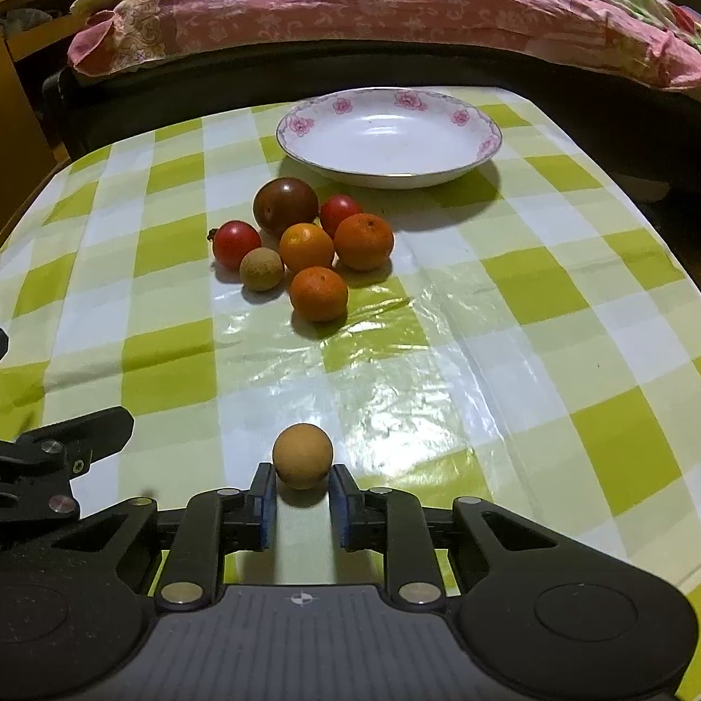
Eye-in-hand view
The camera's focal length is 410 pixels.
Judging by the image, how wide do you think the small tan round fruit is? -> 0.9 inches
Give me the depth of the tan longan. -> 8.8 inches
What's the distance from my viewpoint to the dark red plum? -> 9.2 inches
how far the tan longan at (262, 269) from the checked tablecloth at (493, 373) -> 5.4 inches
